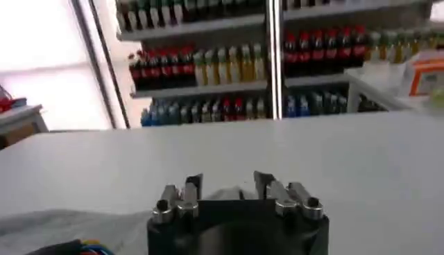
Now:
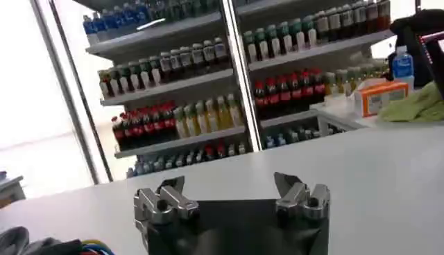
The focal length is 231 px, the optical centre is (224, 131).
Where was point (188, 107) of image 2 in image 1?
[209, 54]
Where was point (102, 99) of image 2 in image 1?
[118, 33]
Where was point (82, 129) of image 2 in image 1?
[98, 63]
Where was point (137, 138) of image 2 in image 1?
[154, 80]
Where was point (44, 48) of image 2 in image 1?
out of view
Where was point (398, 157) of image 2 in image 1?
out of view
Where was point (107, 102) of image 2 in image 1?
[123, 37]
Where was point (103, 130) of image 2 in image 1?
[120, 66]
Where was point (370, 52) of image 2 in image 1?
[428, 12]
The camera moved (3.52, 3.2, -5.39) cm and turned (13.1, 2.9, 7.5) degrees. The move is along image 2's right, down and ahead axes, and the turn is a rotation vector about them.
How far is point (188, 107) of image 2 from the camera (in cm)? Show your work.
Same point in image 1: (209, 54)
Lens distortion: small
Without the rotation = (209, 54) rotated by (-13.1, -2.9, -7.5) degrees = (192, 112)
Shift in y = 112 - 107 = 5 px, too small to triangulate
Depth by eye ≈ 147.8 cm
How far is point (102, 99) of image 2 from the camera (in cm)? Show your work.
Same point in image 1: (118, 33)
Lens distortion: small
Without the rotation = (118, 33) rotated by (-13.1, -2.9, -7.5) degrees = (102, 103)
Shift in y = 103 - 99 = 4 px, too small to triangulate
Depth by eye ≈ 153.1 cm
